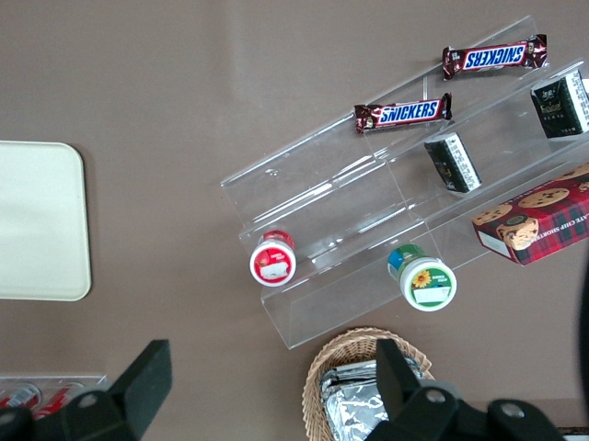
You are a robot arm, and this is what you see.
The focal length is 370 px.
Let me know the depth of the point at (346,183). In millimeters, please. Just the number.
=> 575
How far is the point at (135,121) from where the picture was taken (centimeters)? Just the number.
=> 56.1
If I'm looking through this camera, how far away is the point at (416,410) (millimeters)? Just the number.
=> 94
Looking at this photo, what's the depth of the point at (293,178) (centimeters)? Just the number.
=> 57.4
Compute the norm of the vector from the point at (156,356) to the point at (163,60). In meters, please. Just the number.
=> 0.529
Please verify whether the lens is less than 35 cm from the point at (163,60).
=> No.
